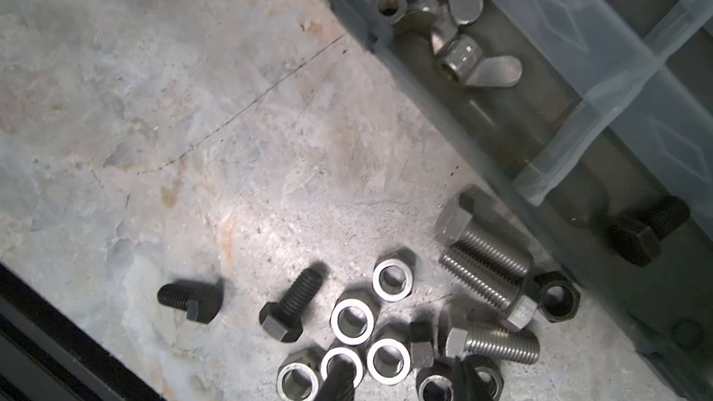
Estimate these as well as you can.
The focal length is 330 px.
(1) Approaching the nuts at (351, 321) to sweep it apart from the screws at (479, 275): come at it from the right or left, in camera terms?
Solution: right
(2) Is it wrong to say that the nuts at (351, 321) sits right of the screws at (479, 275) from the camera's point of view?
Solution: yes
